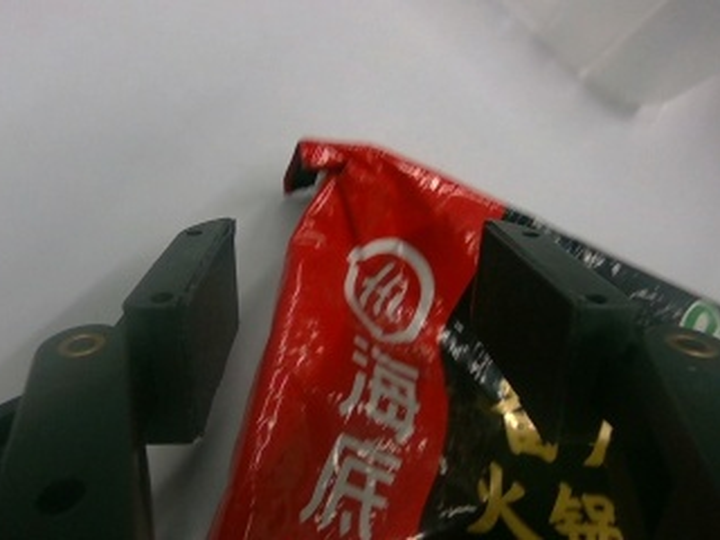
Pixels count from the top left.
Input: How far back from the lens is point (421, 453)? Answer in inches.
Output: Roughly 4.1 inches from the viewpoint.
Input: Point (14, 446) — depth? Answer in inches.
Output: Looks like 2.1 inches.
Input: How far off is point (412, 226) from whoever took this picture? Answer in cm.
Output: Roughly 11.8 centimeters.
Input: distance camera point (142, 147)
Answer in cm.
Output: It's about 12.7 centimeters away.
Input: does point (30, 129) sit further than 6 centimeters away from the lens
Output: Yes
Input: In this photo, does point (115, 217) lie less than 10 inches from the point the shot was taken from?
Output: Yes
